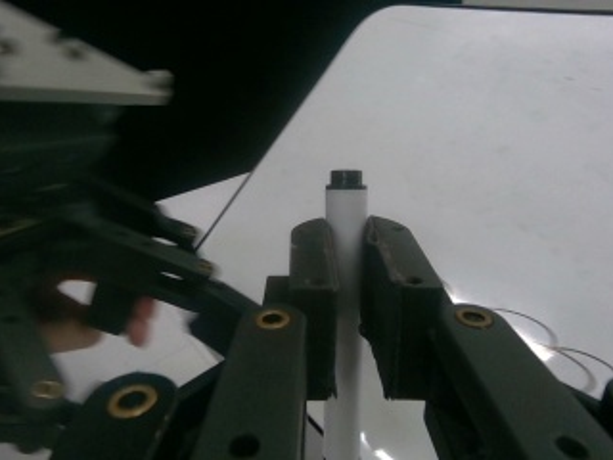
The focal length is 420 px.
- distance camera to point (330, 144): 320 millimeters
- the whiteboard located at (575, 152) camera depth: 219 millimeters
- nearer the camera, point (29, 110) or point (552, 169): point (29, 110)
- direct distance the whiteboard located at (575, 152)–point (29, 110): 246 millimeters
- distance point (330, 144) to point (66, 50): 210 millimeters
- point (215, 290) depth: 171 millimeters
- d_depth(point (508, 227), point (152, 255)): 62 millimeters
